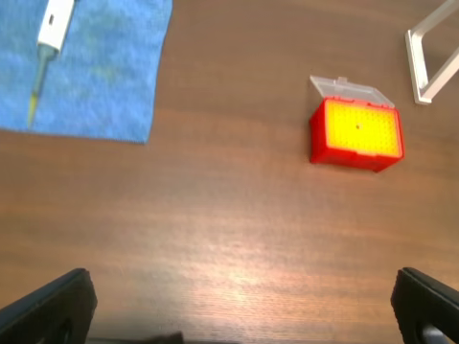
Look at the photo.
does the tool need to go right to center on the cloth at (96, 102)
True or false?
Answer:
False
